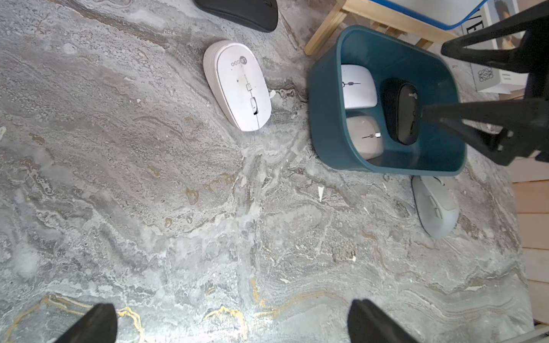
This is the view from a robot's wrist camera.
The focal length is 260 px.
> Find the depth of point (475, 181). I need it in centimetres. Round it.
about 54 centimetres
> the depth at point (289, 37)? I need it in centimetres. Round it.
about 34 centimetres
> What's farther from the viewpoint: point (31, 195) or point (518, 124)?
point (518, 124)
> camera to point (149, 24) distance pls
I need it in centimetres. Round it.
about 24 centimetres
